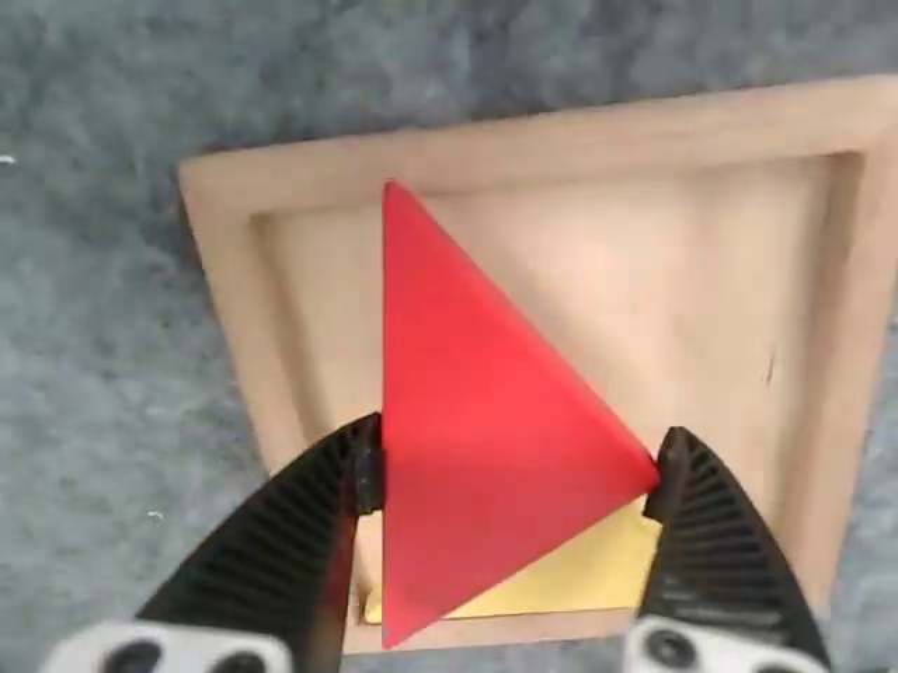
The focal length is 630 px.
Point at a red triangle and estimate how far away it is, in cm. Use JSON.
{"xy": [477, 491], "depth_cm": 11.7}
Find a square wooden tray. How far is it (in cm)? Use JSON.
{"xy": [216, 282], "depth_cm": 11.7}
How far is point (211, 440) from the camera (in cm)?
13.9
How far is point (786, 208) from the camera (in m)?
0.12
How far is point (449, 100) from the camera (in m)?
0.11
